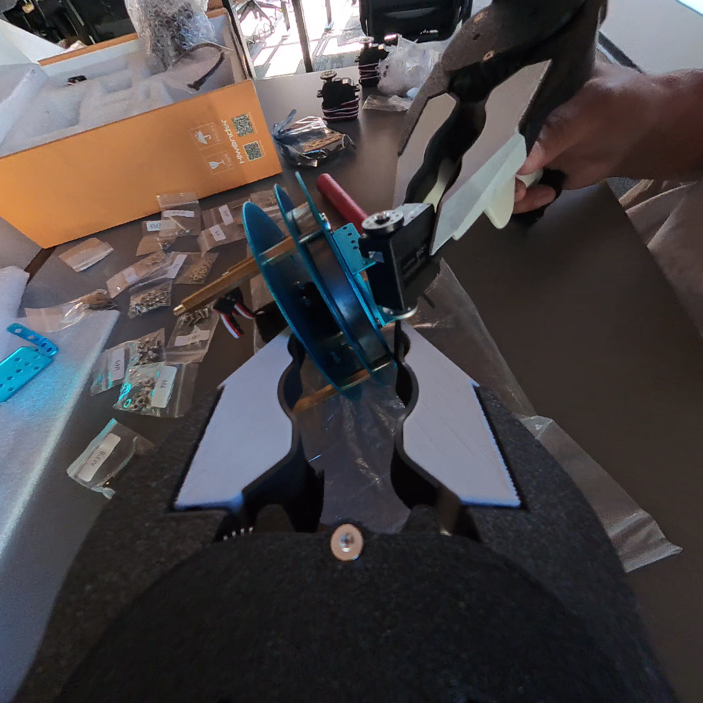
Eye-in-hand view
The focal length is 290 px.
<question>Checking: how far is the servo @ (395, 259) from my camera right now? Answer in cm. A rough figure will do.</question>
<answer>13cm</answer>
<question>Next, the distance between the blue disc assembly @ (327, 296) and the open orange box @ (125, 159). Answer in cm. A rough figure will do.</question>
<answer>33cm</answer>
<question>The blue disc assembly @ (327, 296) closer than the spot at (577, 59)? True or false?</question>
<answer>True</answer>
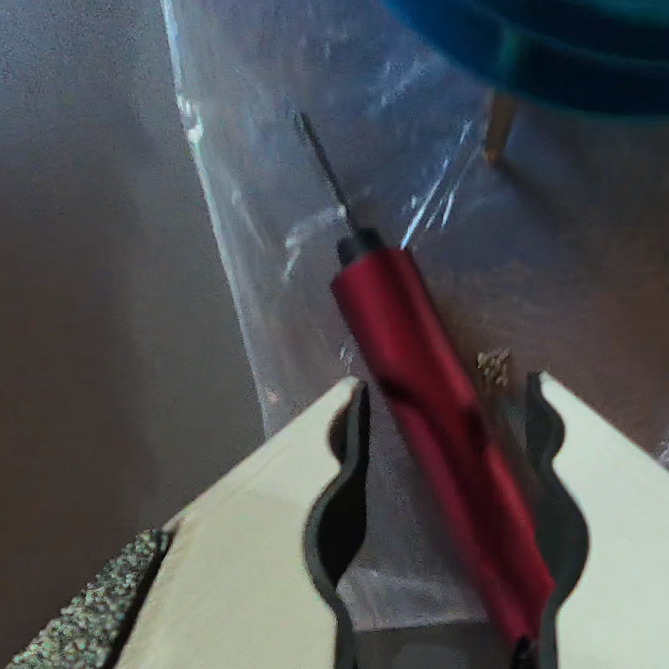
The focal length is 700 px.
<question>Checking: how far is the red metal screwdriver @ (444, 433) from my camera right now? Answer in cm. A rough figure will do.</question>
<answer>15cm</answer>
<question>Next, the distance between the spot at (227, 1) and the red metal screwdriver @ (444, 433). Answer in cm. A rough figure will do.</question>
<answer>11cm</answer>
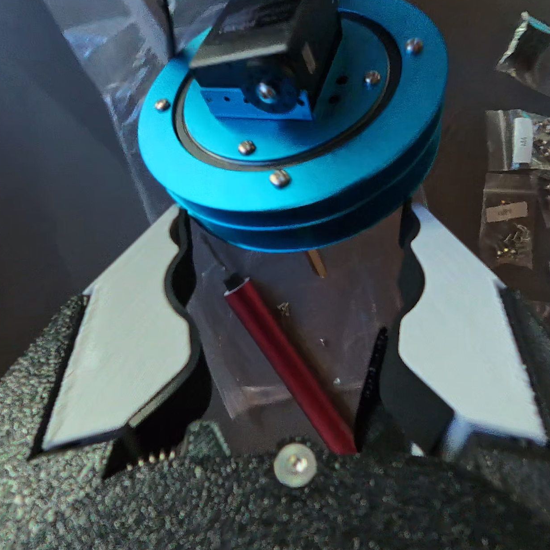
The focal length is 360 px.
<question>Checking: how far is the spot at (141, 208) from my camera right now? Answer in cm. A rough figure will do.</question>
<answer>22cm</answer>
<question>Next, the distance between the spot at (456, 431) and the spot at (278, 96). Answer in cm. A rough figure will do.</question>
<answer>9cm</answer>
